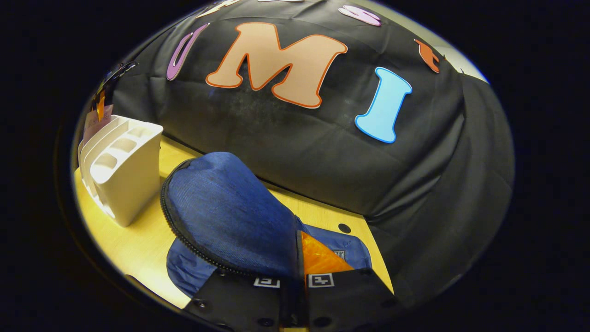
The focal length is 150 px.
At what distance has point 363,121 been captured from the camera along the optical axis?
0.401 m

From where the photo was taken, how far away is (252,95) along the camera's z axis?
377 mm

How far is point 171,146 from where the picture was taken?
49.5 cm

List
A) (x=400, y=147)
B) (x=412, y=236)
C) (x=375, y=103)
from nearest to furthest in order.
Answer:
(x=375, y=103) → (x=400, y=147) → (x=412, y=236)

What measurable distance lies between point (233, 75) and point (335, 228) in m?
0.629

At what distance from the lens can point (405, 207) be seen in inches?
20.76

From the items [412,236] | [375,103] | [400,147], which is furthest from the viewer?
[412,236]

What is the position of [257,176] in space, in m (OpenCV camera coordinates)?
(-0.137, 0.024, 0.518)

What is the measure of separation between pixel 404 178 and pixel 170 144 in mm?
1029

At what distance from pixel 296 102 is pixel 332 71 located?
162mm

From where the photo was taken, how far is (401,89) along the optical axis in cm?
34.1

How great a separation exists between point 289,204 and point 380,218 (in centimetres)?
42.9

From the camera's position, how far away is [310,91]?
0.371 m

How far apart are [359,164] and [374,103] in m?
0.236

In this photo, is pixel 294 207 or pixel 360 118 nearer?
pixel 360 118

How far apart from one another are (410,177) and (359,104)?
0.382 m

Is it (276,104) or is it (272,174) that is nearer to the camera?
(276,104)

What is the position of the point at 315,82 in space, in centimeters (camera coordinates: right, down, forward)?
(5.6, -28.6, 35.6)

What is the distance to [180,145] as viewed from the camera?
1.790 ft

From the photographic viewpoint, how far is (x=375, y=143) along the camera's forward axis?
0.428 metres

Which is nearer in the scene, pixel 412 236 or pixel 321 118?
pixel 321 118

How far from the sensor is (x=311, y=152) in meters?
0.457

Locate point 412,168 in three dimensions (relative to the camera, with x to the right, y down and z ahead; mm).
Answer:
(463, -6, 454)
